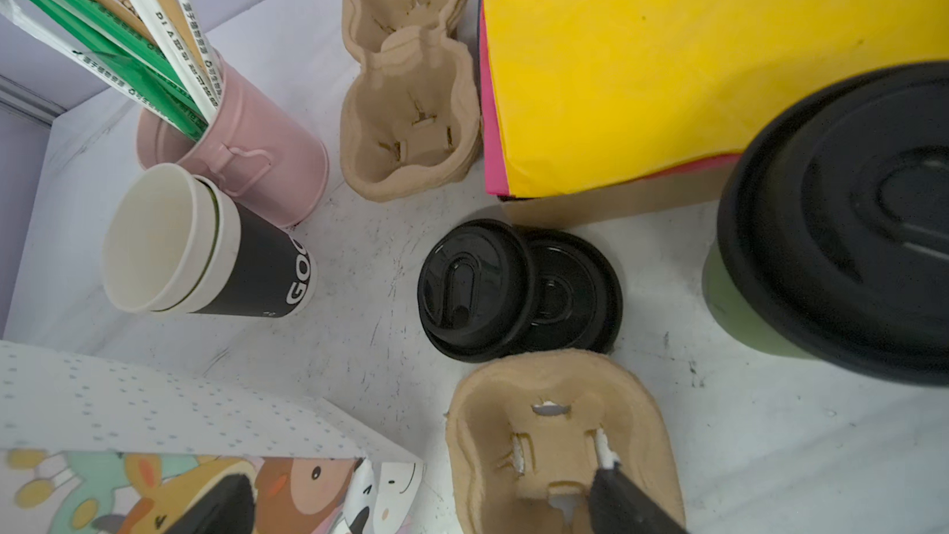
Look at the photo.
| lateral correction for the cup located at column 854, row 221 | Right. |
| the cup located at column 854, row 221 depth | 4 inches. |
